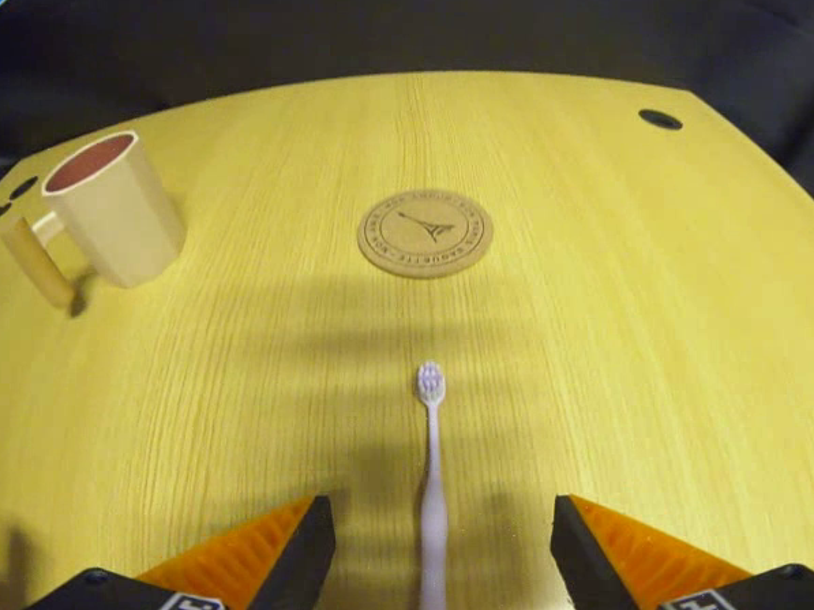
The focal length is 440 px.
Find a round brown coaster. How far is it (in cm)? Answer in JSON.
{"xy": [427, 227], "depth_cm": 30.3}
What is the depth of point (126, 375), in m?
0.23
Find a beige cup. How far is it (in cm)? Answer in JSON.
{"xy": [112, 209], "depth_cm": 22.5}
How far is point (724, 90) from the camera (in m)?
0.45
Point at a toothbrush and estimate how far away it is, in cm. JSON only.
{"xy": [432, 513], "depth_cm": 17.9}
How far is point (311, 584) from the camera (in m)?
0.11
